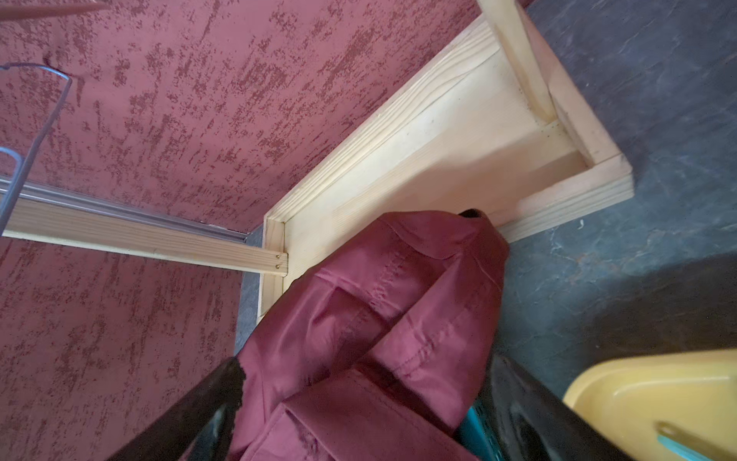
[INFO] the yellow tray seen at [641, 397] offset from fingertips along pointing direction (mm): 51
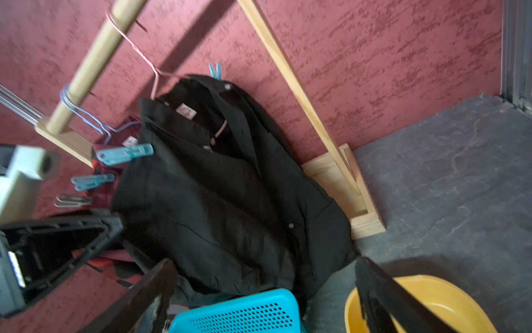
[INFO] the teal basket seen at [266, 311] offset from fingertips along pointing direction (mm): 144
